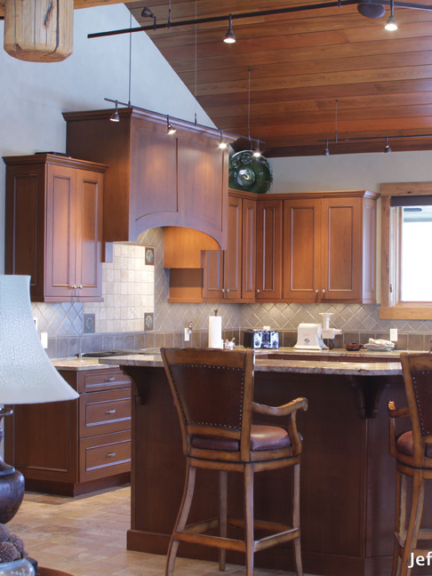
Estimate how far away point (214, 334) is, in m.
6.57
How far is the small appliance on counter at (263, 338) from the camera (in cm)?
808.6
